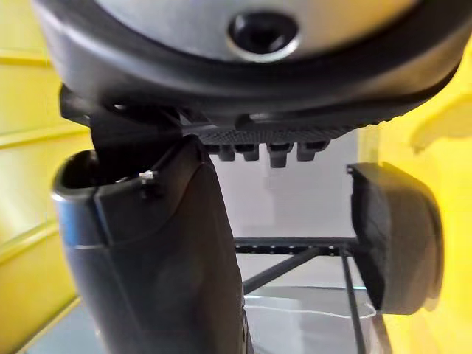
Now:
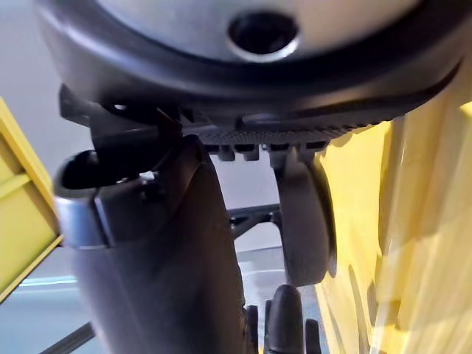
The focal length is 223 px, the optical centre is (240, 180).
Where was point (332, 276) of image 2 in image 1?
[429, 312]
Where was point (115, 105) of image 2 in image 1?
on the gripper
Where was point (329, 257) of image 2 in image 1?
[431, 291]
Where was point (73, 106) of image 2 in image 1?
on the gripper
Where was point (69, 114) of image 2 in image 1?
on the gripper
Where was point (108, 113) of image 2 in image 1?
on the gripper
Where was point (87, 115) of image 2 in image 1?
on the gripper
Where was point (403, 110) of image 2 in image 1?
on the gripper
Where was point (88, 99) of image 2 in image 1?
on the gripper
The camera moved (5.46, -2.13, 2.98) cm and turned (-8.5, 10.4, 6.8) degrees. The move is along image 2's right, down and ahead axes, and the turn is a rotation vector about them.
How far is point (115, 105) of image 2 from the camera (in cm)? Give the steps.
Match in image 1: it moves with the camera, so can't triangulate
Depth by eye: about 6.0 cm
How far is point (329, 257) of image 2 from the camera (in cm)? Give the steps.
Match in image 1: (431, 291)
Lens distortion: small
Corrected for the turn = (431, 291) rotated by (8.5, -10.4, -6.8) degrees = (370, 225)
Disparity in x = 370 - 329 = 41 px
Pixels from centre = 370 - 240 = 130 px
Depth = (focal length * move right - pixels from centre * move ahead) / disparity = (223 * 5.46 - 130 * 2.98) / 41 = (1217.58 - 387.4) / 41 = 830.18 / 41 = 20.2 cm
